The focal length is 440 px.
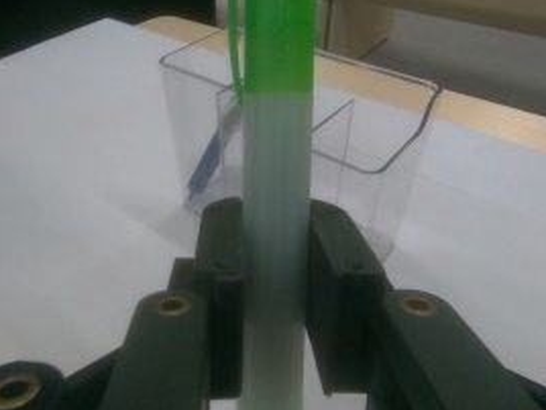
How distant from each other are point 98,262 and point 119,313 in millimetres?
40

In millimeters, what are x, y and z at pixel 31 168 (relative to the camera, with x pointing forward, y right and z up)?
(317, -182, 28)

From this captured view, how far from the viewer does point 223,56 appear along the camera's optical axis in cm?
25.6

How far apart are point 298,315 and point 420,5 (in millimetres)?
1670

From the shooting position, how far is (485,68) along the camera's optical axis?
1.996 m

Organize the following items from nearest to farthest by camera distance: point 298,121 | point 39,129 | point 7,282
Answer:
point 298,121, point 7,282, point 39,129

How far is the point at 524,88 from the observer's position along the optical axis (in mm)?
1871

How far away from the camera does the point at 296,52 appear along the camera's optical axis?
8.3cm

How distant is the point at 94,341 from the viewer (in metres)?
0.214

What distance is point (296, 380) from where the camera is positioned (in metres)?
0.094

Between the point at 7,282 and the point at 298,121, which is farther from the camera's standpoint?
the point at 7,282

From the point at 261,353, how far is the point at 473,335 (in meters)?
0.042

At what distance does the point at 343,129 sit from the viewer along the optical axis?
0.783ft

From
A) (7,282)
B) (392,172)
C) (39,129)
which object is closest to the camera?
(392,172)

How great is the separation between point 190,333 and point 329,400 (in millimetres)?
157

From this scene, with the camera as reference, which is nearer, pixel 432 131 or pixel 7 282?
pixel 7 282

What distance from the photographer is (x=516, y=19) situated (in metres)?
1.424

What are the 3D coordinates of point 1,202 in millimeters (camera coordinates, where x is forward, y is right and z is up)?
(286, -187, 1)

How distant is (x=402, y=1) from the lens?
1.551m

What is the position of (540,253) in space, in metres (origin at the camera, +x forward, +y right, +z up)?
(0.270, 0.154, -0.028)

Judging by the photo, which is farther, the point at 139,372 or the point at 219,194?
the point at 219,194

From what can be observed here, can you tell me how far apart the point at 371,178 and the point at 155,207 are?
0.525ft

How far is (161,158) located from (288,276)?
10.20 inches
